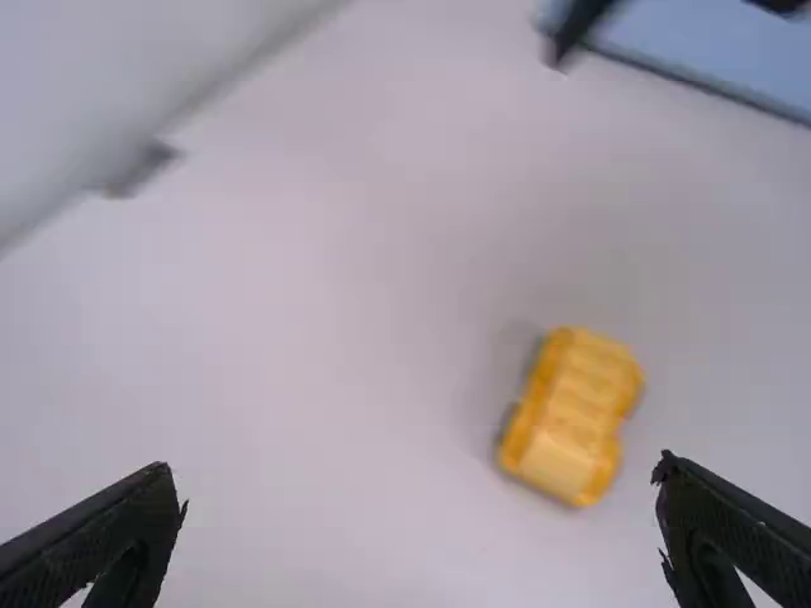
Would the paler yellow block located at column 559, row 443 make it through a 0.09 m-wide passage?
Answer:
yes
What size is the paler yellow block located at column 559, row 443 along its longest edge, in m? Reply in plain English.
Answer:
Roughly 0.094 m at its longest.
Depth of the paler yellow block located at column 559, row 443 from the viewer, in m? Reply in plain English.
Answer:
The depth is 0.255 m.
